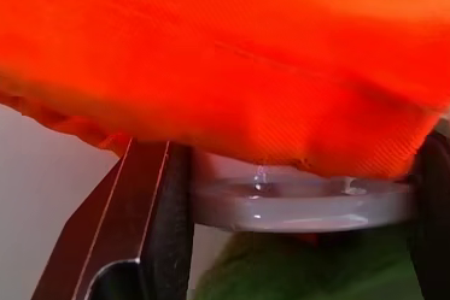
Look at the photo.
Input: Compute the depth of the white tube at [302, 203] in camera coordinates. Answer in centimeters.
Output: 6.4 centimeters
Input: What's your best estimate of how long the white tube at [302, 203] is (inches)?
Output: 1.2 inches
